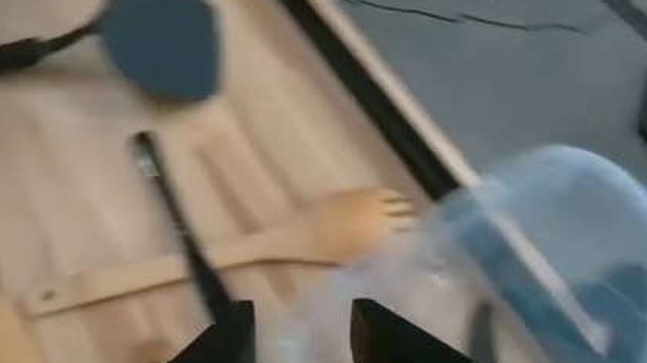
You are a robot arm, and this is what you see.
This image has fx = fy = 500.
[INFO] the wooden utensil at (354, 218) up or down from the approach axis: down
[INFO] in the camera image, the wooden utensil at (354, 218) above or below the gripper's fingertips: above
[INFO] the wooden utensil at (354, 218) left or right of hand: right
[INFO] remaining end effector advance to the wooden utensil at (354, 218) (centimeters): 26.1
